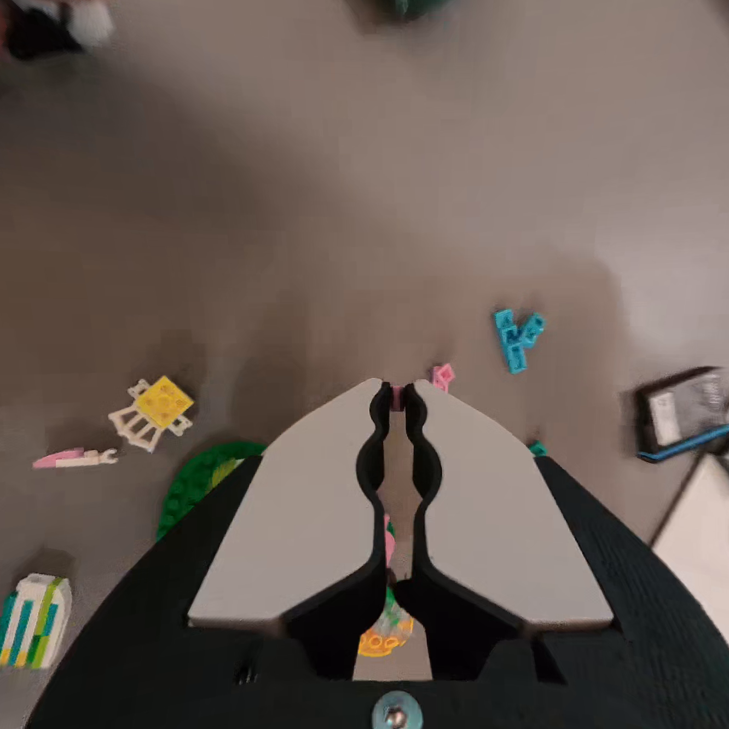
What is the distance between the camera and the spot at pixel (x=252, y=244), in millimeters? Write numbers in words. Answer: Two hundred nine millimetres
What distance separates the spot at pixel (x=357, y=229) from the camera, in millimeters? Write numbers in words. Answer: Two hundred fourteen millimetres
Determine the distance from the spot at pixel (x=357, y=229) to the spot at pixel (x=150, y=21). Give it in millimeters. Write numbers in words. Answer: One hundred nine millimetres
Give me the range from the camera to the spot at pixel (x=193, y=415). Give it in millimeters. Write numbers in words. Answer: Two hundred ten millimetres
How far does the camera sit from the spot at pixel (x=362, y=301), in millimeters? Write numbers in words. Answer: Two hundred sixteen millimetres
What distance is the spot at pixel (x=150, y=21) from the camera at, in millimeters? Write numbers in words. Answer: Two hundred millimetres
